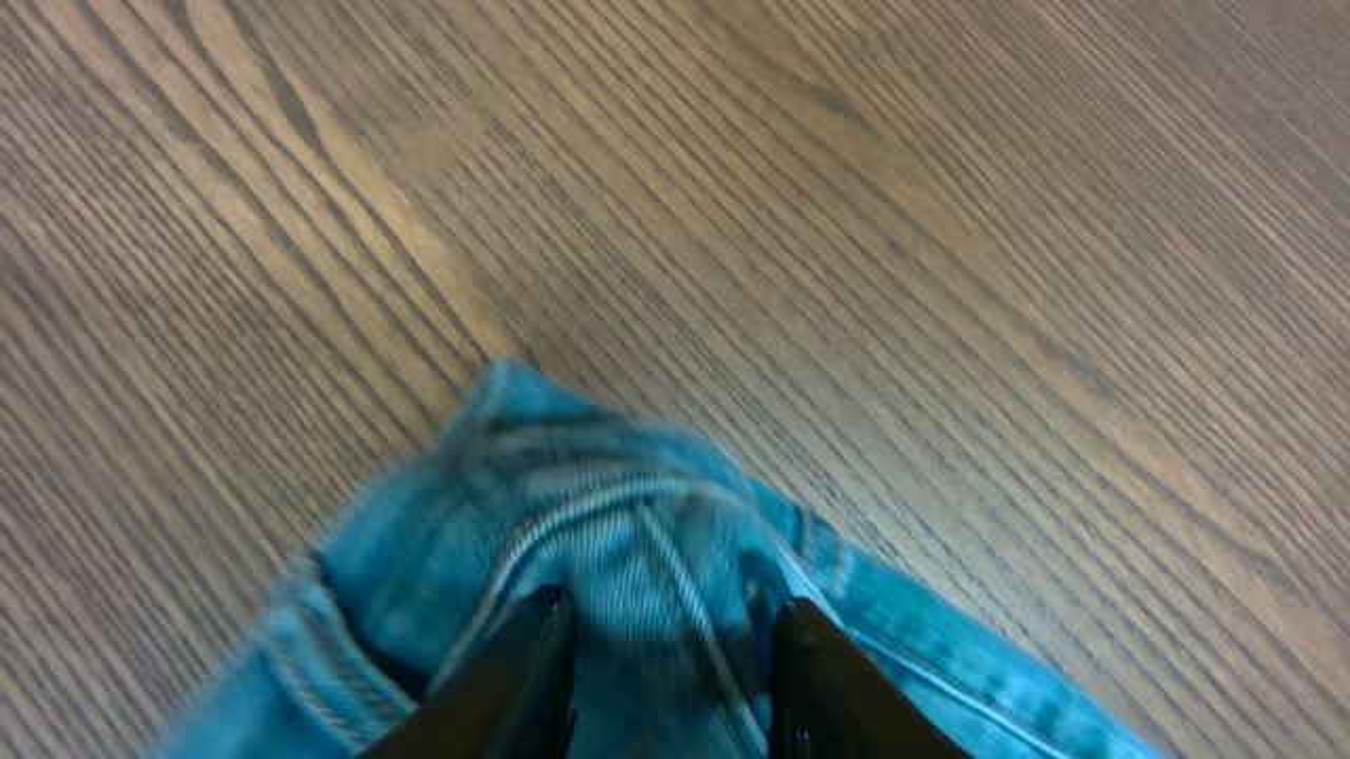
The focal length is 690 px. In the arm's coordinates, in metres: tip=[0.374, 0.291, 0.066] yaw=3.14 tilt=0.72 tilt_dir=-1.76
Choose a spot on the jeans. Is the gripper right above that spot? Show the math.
Jeans: pixel (564, 494)
Where the gripper would land: (626, 594)
Gap right in the image ≈ -0.015 m
Gap up in the image ≈ 0.022 m
Image right, in the arm's axes = (cos(yaw), sin(yaw)) = (cos(3.14), sin(3.14)) = (-1.000, 0.002)
Image up, in the arm's axes = (-sin(yaw), cos(yaw)) = (-0.002, -1.000)
Move = gap right × image right + gap up × image up = -0.015 × (-1.000, 0.002) + 0.022 × (-0.002, -1.000) = (0.015, -0.022) m
Target = tip + move = (0.374, 0.291) + (0.015, -0.022) = (0.389, 0.269) m
Distance to move = √(0.015² + (-0.022)²) = 0.027 m
Lined up (within 0.02 m)? 0.027 ≥ 0.02, so no
